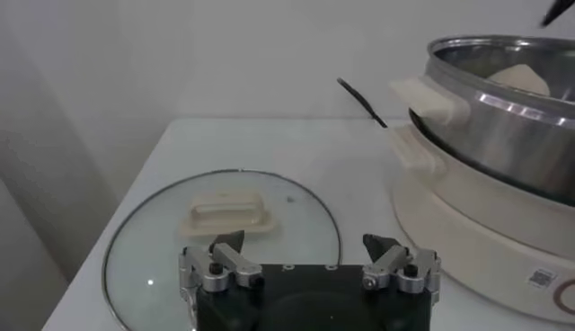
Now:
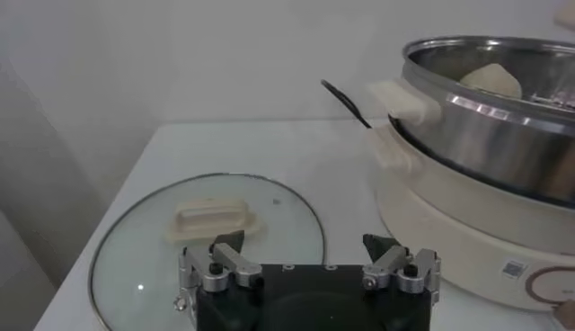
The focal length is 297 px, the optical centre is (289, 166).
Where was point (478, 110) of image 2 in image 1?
[509, 109]
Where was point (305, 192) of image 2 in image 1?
[320, 192]
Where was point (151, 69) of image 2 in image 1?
[166, 64]
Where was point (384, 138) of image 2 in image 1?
[405, 138]
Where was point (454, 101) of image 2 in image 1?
[482, 99]
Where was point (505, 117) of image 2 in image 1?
[538, 117]
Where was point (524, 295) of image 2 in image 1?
[552, 306]
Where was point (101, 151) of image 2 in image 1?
[114, 145]
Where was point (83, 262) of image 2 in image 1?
[96, 255]
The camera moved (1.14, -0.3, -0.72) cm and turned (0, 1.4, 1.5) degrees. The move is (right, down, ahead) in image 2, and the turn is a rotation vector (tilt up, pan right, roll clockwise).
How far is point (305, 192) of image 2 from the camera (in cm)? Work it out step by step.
In image 1: (320, 192)
Lens distortion: small
Without the rotation = (320, 192) rotated by (0, -1.4, -1.5) degrees = (313, 191)
Shift in x = 313 - 305 = 8 px, too small to triangulate
Depth by eye ≈ 47.2 cm
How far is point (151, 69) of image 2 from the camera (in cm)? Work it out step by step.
In image 1: (166, 64)
Lens distortion: small
Without the rotation = (166, 64) rotated by (0, -1.4, -1.5) degrees = (155, 66)
Shift in x = 155 - 151 = 4 px, too small to triangulate
Depth by eye ≈ 58.1 cm
